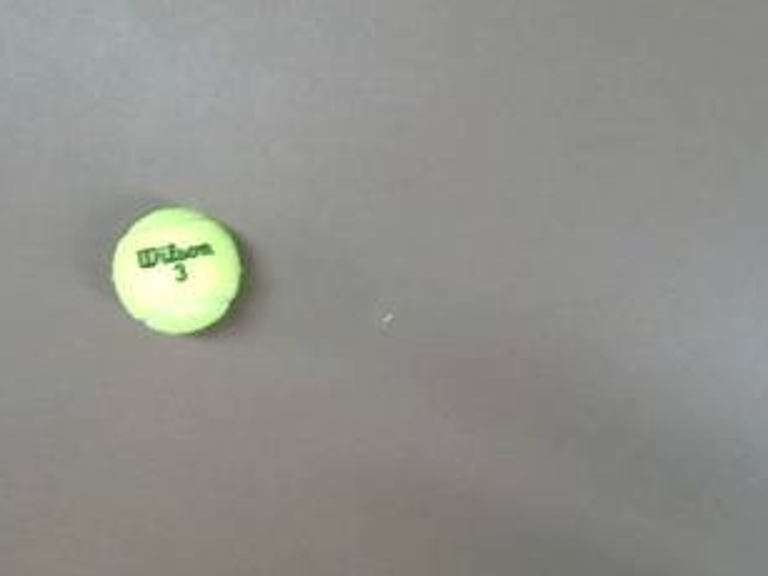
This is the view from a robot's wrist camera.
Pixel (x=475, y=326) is 0.0 cm above the tabletop.
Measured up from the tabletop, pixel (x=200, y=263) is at 5.6 cm.
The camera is 57.3 cm above the tabletop.
